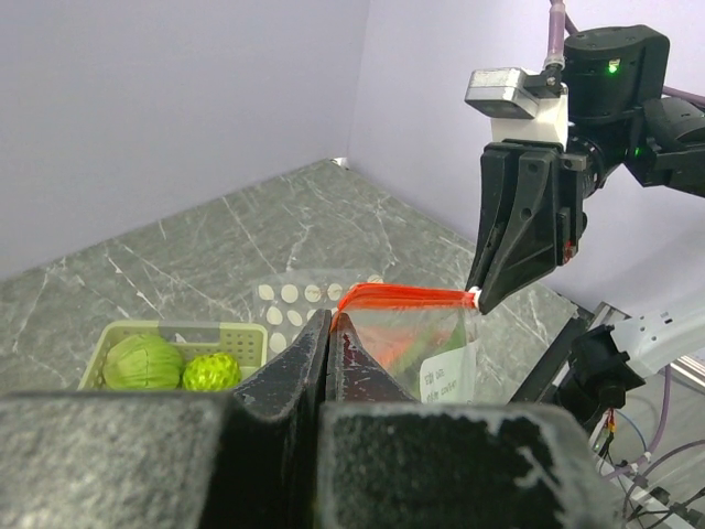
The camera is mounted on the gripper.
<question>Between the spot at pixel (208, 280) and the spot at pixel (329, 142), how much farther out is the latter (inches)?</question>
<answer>about 14.2 inches</answer>
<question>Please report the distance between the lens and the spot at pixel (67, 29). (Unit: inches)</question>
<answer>about 22.9 inches</answer>
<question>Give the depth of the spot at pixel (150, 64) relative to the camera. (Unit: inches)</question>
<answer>about 26.9 inches</answer>
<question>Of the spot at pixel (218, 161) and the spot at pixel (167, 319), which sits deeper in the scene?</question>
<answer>the spot at pixel (218, 161)</answer>
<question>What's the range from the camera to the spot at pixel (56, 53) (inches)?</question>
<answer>about 23.1 inches</answer>
